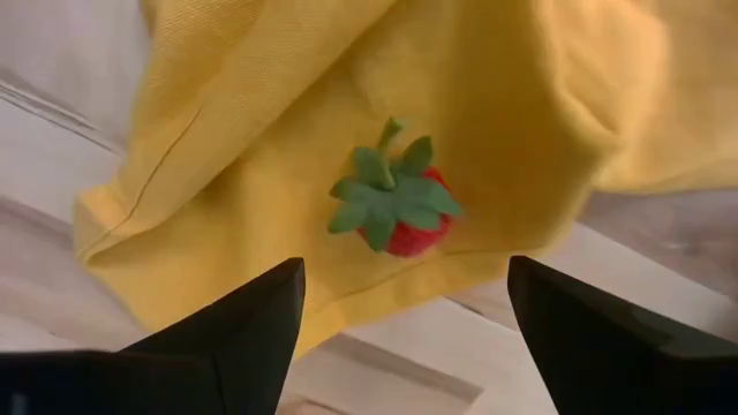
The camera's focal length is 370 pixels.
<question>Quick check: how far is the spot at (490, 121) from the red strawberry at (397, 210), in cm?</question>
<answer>4.2 cm</answer>
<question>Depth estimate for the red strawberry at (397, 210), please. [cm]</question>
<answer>11.3 cm</answer>
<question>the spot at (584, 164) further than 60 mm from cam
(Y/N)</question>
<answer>Y</answer>
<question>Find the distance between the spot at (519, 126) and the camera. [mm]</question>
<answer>112 mm</answer>
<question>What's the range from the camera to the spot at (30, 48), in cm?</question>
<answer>11.8 cm</answer>
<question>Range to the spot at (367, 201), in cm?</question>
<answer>11.5 cm</answer>
